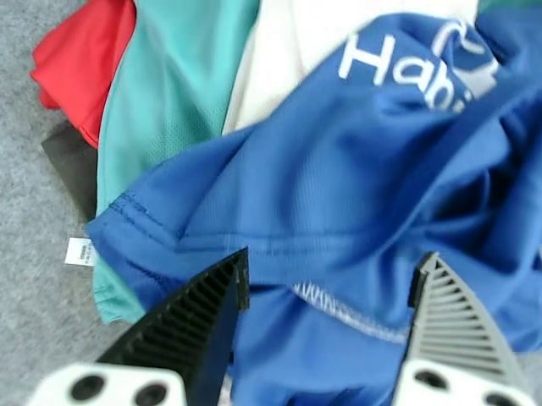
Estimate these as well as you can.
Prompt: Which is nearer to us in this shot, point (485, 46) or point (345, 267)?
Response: point (345, 267)

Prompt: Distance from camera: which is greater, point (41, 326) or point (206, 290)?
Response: point (41, 326)

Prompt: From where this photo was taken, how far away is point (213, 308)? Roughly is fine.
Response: 104 mm

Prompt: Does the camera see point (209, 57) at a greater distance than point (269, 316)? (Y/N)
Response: Y

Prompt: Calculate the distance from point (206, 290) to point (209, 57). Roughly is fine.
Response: 140 mm

